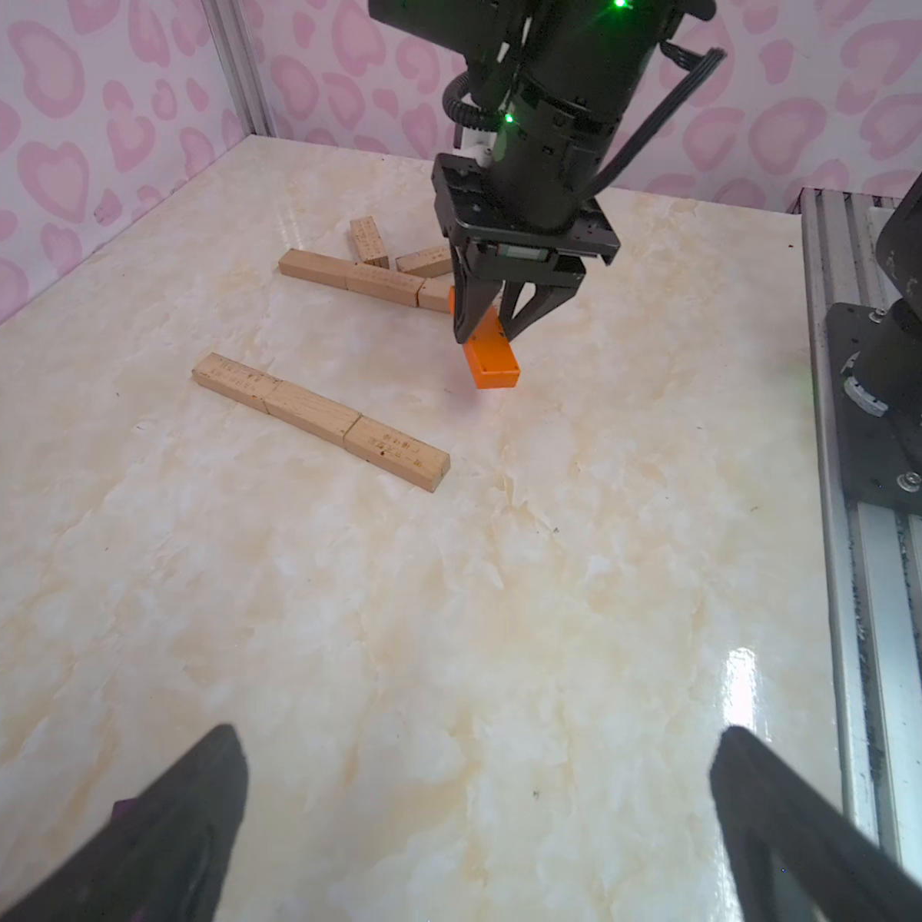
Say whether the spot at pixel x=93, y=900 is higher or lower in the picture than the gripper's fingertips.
Lower
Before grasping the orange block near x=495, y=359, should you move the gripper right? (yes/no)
Yes
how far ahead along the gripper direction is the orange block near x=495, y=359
11.1 inches
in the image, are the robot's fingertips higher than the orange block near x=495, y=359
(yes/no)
No
